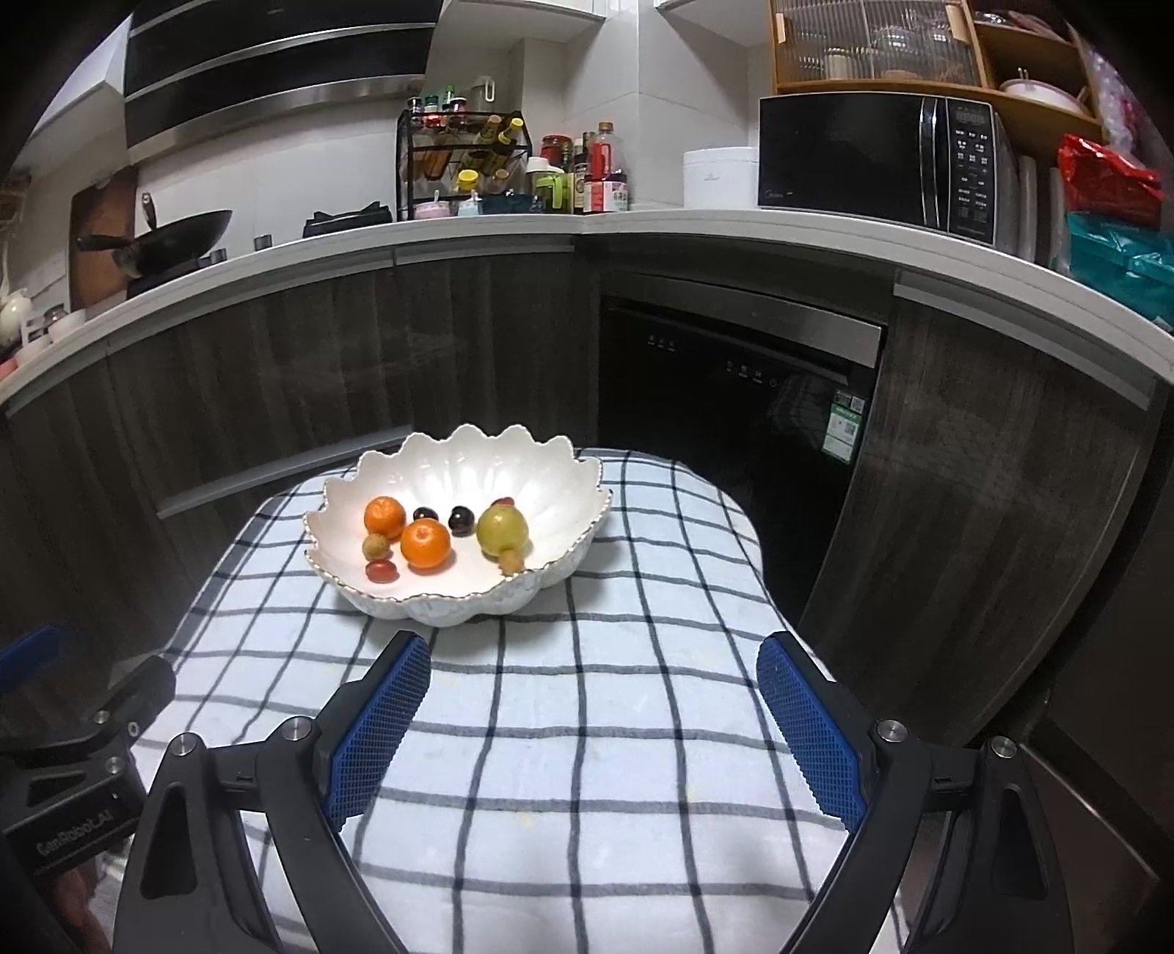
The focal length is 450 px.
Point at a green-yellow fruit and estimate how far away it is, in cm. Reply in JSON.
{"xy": [503, 528], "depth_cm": 39.3}
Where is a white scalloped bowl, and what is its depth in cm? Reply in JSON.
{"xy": [560, 492], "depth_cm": 46.8}
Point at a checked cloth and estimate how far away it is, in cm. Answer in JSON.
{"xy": [593, 783], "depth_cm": 23.6}
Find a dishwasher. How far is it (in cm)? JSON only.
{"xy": [752, 389], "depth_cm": 60.8}
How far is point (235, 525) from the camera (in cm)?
69.2
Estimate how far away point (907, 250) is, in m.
0.315
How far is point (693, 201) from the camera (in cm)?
83.9
